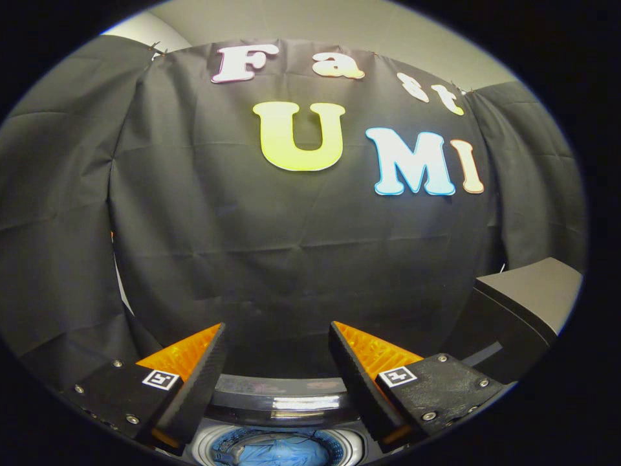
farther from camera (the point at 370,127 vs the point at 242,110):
point at 370,127
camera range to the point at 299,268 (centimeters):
69.9
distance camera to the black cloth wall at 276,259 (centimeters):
67.6
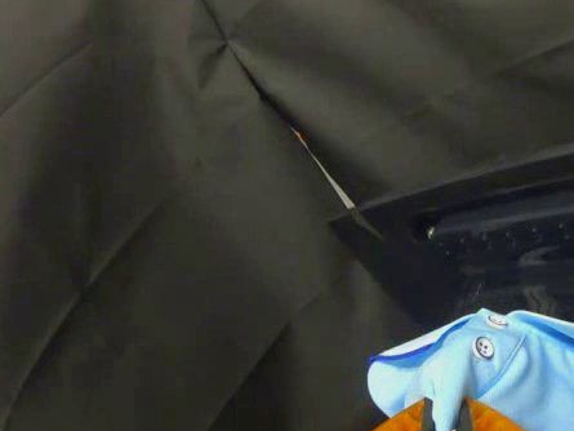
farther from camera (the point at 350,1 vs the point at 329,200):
point at 329,200
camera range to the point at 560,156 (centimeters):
20.2
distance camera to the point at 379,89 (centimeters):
74.8
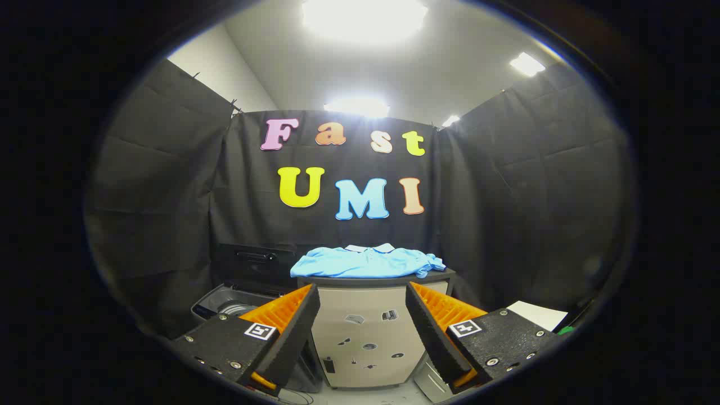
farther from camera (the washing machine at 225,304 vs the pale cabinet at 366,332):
washing machine
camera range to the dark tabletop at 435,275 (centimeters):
39.1
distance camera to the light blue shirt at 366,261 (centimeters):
47.7
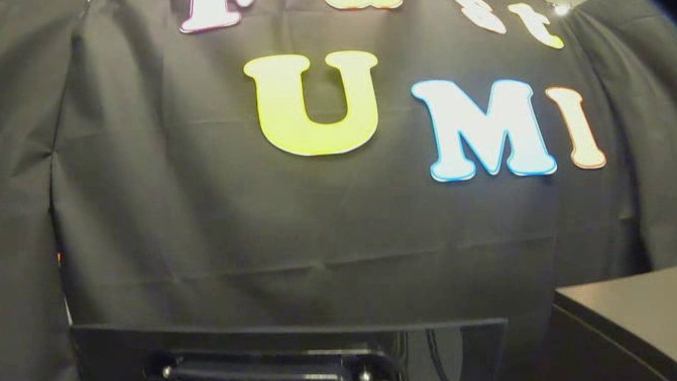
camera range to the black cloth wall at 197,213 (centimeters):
68.3
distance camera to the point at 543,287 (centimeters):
74.0
